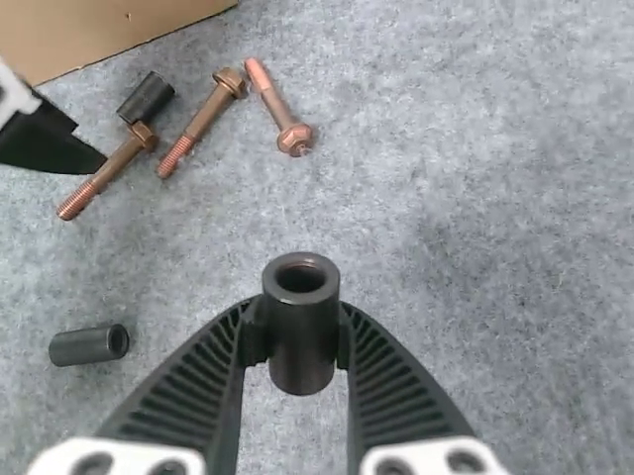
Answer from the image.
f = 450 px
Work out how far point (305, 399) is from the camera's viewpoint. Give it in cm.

21.2 centimetres

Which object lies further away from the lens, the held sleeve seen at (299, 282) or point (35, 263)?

point (35, 263)

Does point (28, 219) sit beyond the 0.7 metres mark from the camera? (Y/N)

N

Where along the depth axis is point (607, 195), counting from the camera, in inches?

8.4 inches

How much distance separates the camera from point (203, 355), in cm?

10.2 centimetres

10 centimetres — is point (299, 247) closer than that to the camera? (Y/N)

N

